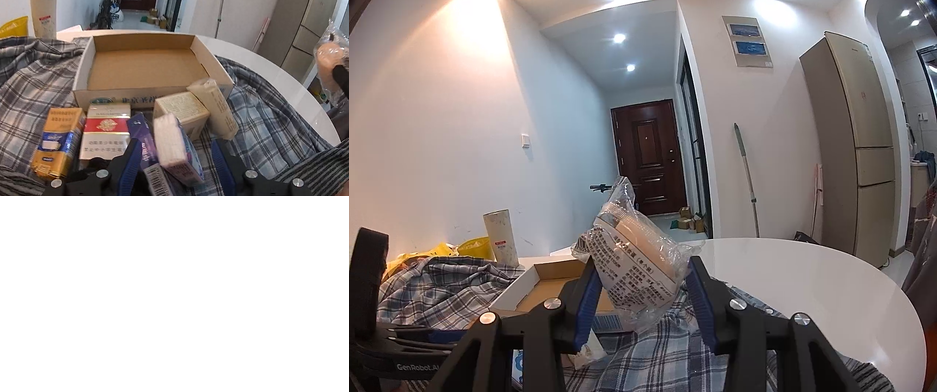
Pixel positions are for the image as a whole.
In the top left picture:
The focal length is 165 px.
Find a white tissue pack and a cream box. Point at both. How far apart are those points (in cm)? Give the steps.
White tissue pack: at (174, 144), depth ≈ 12.5 cm
Cream box: at (181, 108), depth ≈ 18.3 cm
Difference across the image ≈ 2.6 cm
Depth difference = 18.3 - 12.5 = 5.8 cm
Distance = sqrt(difference across the image^2 + depth difference^2) = sqrt(2.6^2 + 5.8^2) = 6.4 cm
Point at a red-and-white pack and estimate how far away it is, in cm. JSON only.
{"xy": [106, 133], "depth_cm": 16.6}
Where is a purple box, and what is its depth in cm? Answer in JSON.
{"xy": [150, 160], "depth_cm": 13.0}
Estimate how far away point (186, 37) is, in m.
0.364
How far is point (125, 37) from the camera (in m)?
0.325
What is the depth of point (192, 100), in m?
0.196
